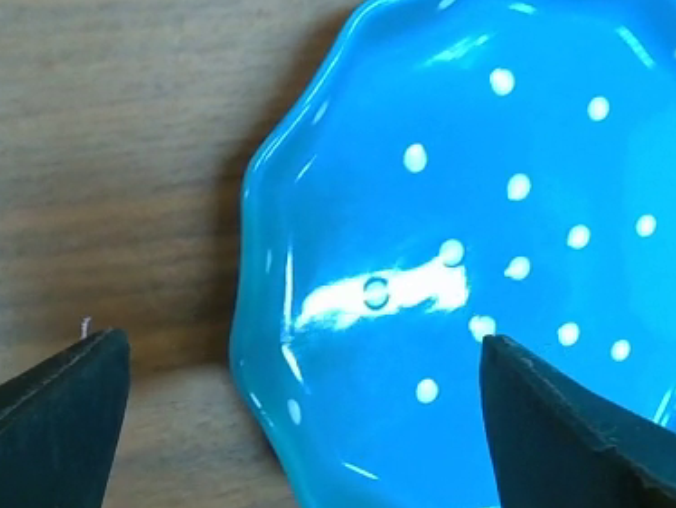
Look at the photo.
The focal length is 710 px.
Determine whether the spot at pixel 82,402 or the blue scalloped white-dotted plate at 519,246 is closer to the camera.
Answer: the spot at pixel 82,402
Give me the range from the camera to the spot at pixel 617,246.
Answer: around 234 millimetres
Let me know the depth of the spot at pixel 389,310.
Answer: around 209 millimetres
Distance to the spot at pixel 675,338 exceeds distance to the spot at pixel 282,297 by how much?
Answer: around 54 millimetres
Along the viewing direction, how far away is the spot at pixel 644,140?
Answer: around 231 millimetres
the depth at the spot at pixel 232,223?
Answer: around 200 millimetres
